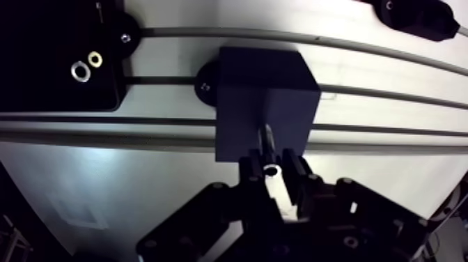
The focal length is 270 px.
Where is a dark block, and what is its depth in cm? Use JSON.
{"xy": [269, 90], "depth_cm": 18.1}
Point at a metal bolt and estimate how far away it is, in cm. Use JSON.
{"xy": [125, 38], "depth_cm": 21.3}
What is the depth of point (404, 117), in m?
0.278
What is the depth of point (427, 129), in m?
0.298
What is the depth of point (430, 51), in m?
0.221
